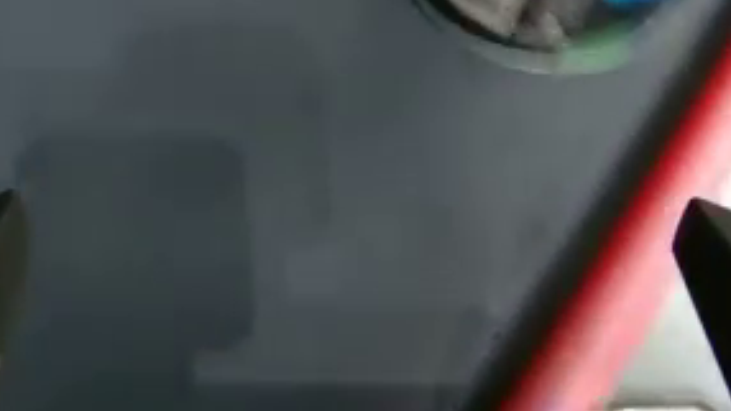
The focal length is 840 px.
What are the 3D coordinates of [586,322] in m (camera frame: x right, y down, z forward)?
(0.045, 0.024, 0.175)

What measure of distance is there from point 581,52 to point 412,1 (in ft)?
0.13

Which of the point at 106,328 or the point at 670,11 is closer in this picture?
the point at 106,328

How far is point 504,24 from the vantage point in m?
0.18

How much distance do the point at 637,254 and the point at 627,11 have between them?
49mm

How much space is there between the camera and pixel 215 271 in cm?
16.7

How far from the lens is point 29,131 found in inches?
6.90

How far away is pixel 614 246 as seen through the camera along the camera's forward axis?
7.07 inches

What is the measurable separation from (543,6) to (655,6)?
0.03 meters

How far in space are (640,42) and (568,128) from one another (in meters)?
0.03

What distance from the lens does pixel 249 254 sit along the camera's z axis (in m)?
0.17

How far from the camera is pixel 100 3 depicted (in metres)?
0.19

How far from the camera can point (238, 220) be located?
17.1 cm

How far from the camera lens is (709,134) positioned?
7.59 inches

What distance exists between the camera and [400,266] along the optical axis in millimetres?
170

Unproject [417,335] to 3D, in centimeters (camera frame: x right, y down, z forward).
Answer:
(1.0, 2.6, 16.6)

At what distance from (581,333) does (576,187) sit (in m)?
0.03

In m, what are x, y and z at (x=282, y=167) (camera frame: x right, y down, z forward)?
(-0.018, -0.008, 0.176)

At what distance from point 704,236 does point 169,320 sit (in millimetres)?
97
